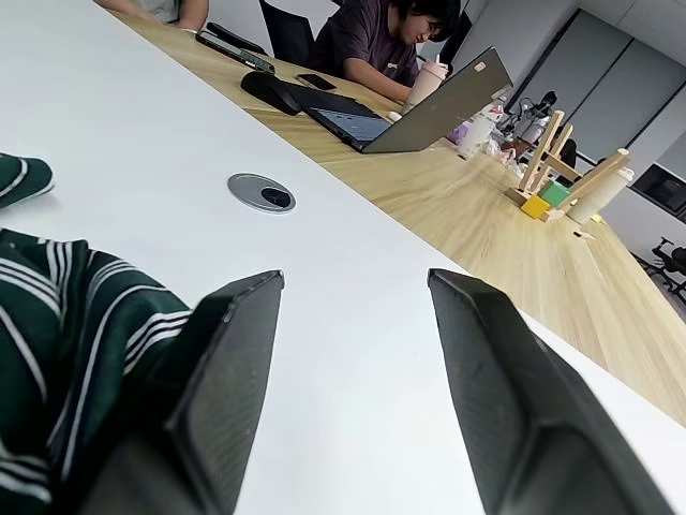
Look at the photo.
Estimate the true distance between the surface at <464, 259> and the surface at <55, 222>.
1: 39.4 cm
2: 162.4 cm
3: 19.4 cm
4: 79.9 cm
1
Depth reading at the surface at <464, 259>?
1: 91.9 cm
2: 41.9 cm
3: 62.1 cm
2
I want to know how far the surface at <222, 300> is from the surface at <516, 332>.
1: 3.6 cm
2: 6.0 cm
2
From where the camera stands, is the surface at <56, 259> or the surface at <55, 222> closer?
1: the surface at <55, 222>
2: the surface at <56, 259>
2
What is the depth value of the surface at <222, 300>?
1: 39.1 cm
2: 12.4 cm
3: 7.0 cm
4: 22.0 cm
3
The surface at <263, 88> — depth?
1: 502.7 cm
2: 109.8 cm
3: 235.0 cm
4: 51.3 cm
4
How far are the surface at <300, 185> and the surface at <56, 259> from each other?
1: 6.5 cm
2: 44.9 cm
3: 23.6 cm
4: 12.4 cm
3
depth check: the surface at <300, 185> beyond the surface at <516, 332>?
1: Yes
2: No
1
